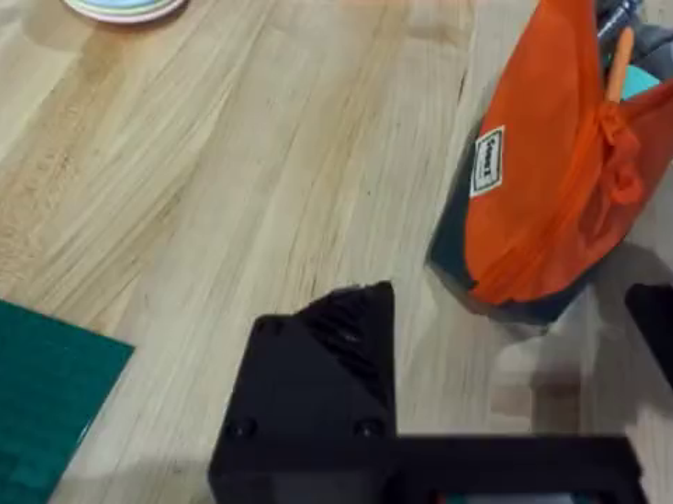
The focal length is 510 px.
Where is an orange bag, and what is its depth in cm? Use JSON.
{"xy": [574, 151], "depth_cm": 21.4}
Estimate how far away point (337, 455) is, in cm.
10.2
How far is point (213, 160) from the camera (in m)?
0.286
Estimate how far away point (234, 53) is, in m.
0.321
